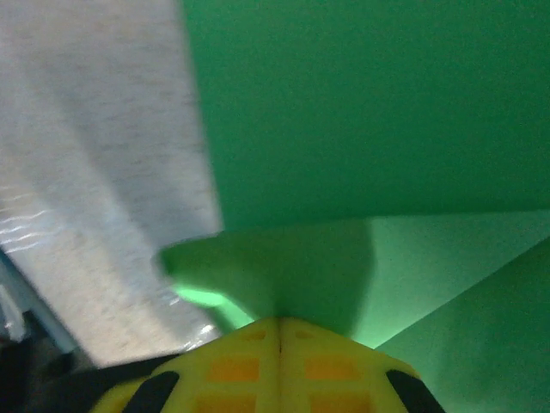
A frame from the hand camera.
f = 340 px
* **camera-to-spot at (380, 125) distance:** 7 centimeters
* **more remote of the spot at (227, 18) and the spot at (481, 255):** the spot at (227, 18)
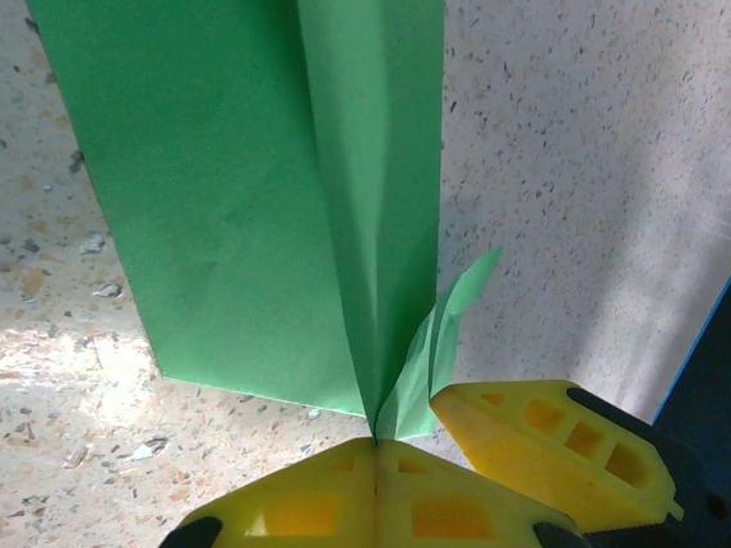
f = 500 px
* **camera-to-spot at (314, 189) distance:** 12 centimeters
* **more remote of the spot at (319, 390) and the spot at (655, 187):** the spot at (655, 187)
